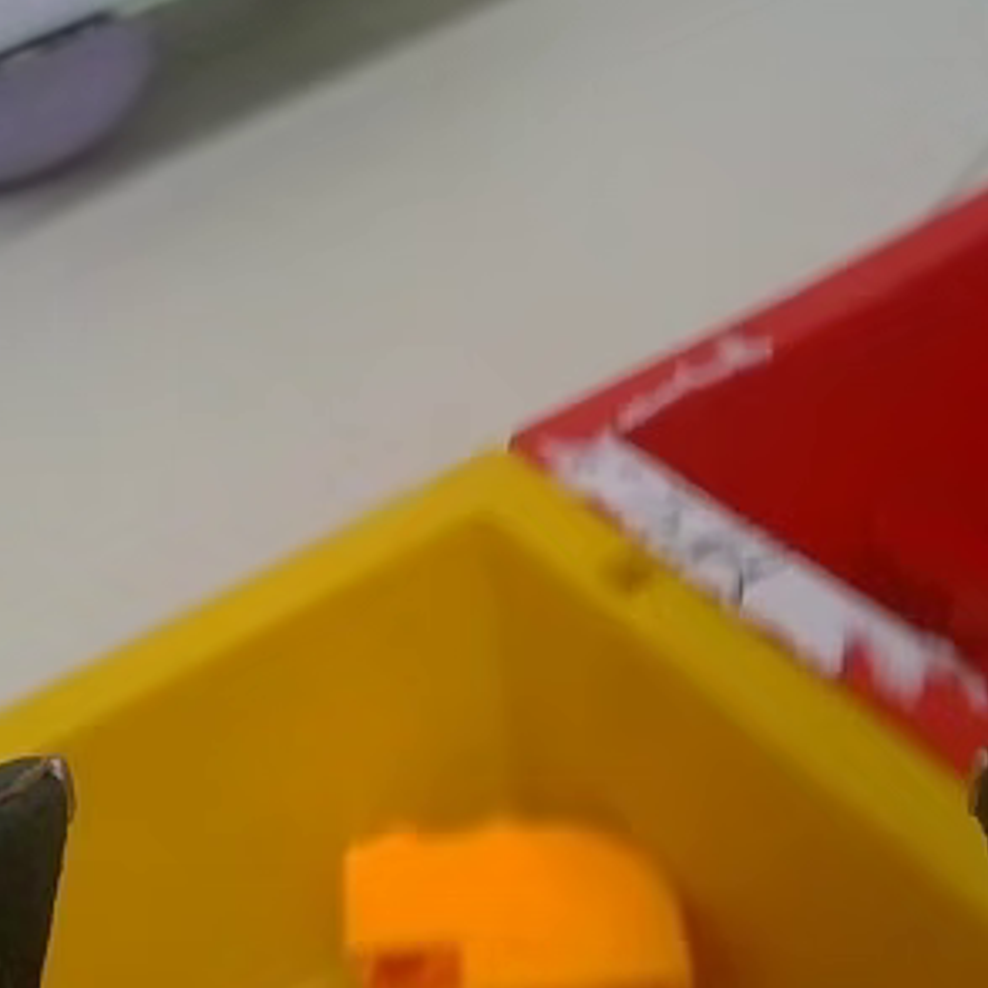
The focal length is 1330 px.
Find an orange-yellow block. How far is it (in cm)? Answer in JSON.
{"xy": [519, 952], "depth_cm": 17.9}
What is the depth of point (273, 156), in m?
0.433
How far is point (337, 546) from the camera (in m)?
0.176
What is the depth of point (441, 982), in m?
0.187
